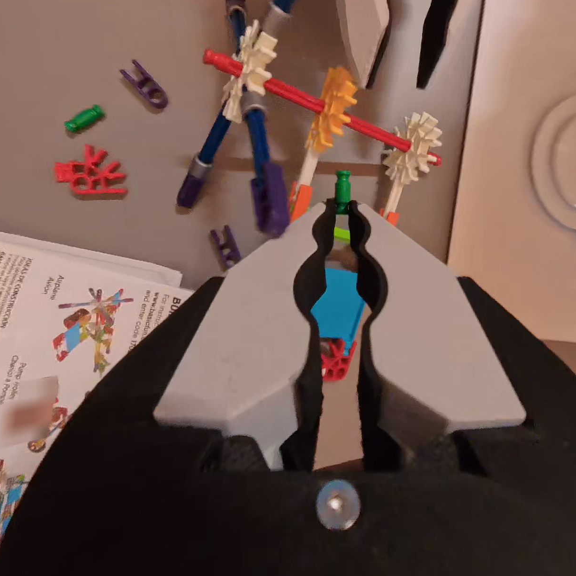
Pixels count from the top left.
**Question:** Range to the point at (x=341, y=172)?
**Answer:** approximately 14.4 cm

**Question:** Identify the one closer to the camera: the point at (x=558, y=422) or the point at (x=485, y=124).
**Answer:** the point at (x=558, y=422)

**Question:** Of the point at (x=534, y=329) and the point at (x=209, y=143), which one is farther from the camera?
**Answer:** the point at (x=534, y=329)

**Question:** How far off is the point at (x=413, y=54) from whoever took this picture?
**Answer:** approximately 19.5 cm

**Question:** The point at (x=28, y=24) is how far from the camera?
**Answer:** approximately 18.7 cm

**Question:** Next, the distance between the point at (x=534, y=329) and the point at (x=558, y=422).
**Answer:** approximately 19.9 cm

